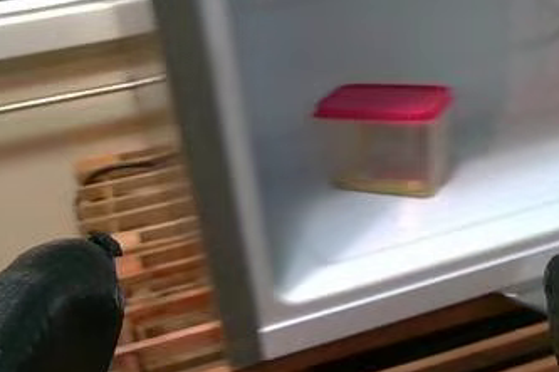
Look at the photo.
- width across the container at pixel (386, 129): 9 centimetres
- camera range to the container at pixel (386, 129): 49 centimetres
